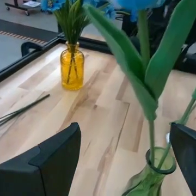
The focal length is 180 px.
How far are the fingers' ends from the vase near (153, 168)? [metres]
About 0.112 metres from the vase near (153, 168).

